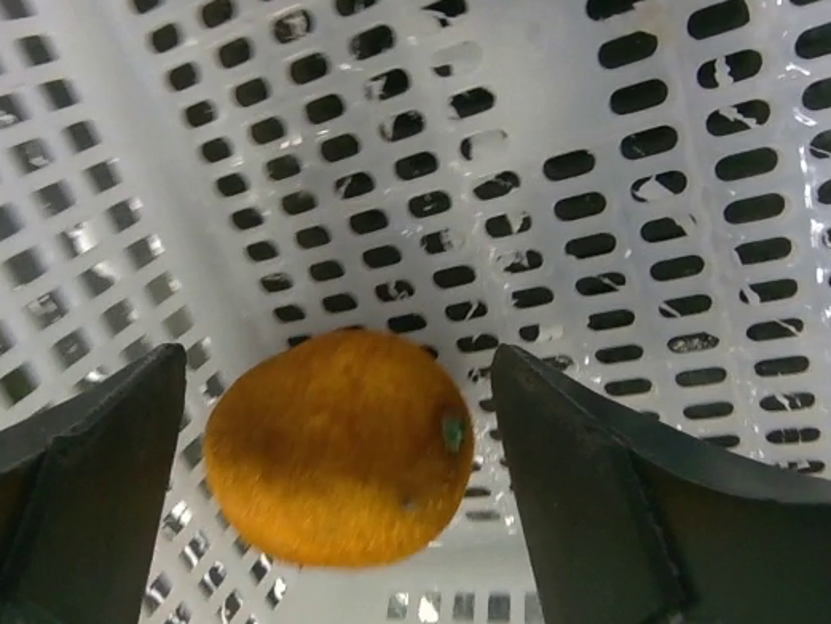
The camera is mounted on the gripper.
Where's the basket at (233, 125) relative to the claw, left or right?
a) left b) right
a)

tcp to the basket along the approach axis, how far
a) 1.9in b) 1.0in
a)

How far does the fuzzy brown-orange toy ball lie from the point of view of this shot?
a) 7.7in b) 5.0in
b)

